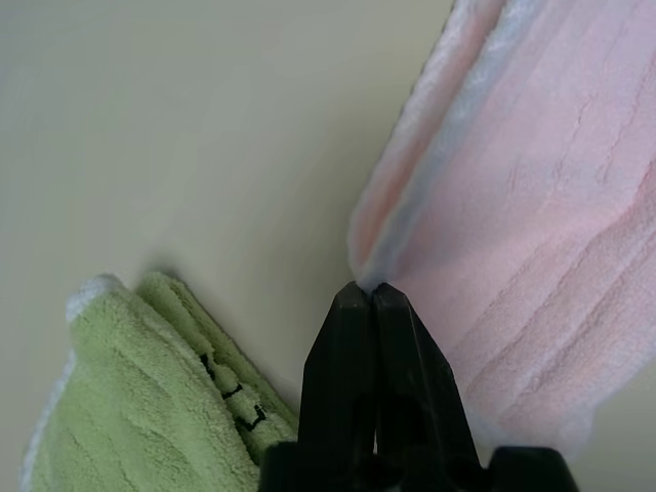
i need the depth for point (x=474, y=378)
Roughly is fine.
about 6 inches
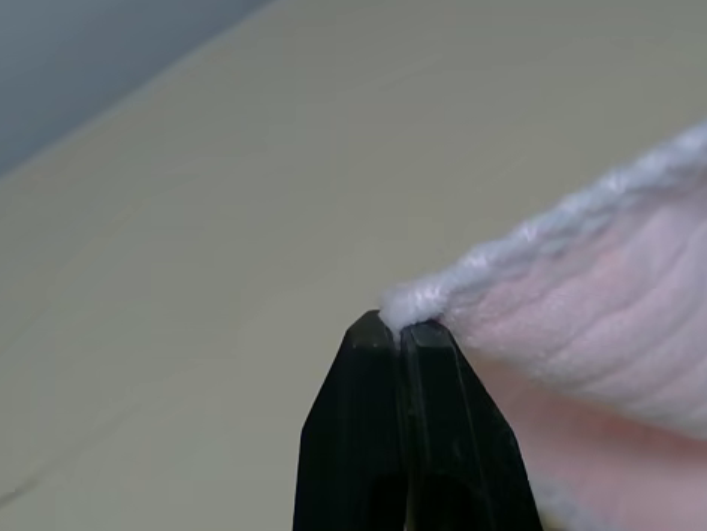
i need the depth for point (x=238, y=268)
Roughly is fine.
about 18 inches
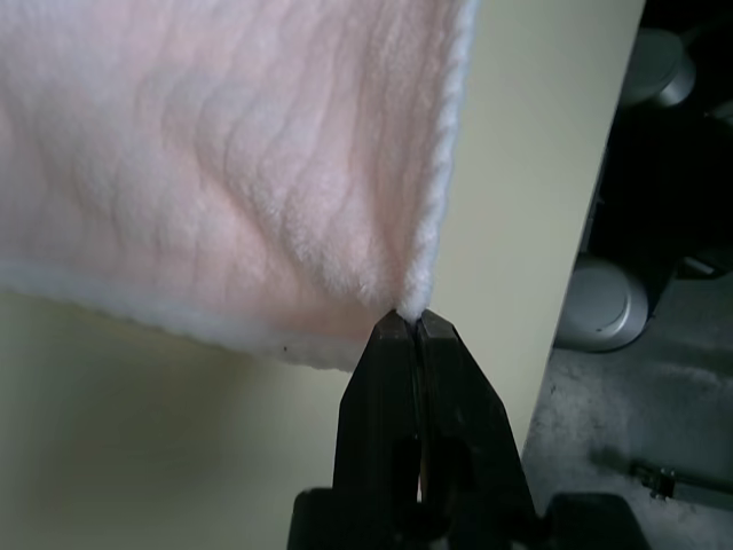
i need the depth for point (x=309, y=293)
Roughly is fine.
about 7 inches
